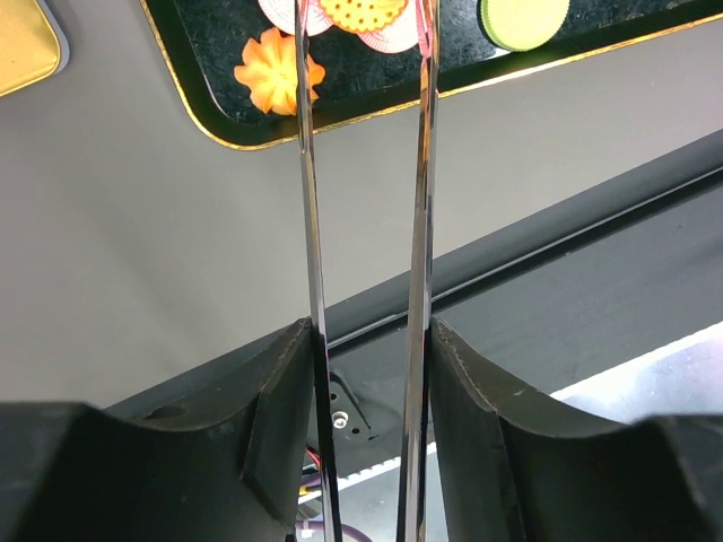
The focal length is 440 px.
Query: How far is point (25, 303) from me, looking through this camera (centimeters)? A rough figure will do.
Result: 29 cm.
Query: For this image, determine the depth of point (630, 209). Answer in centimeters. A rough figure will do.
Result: 31 cm.
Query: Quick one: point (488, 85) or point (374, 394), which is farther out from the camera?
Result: Point (374, 394).
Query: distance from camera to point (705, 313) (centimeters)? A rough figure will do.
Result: 34 cm.
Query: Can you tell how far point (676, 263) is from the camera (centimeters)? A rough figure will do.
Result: 32 cm.
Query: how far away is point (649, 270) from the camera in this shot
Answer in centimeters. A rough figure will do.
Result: 32 cm.
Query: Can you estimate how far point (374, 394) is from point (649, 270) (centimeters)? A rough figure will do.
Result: 22 cm.
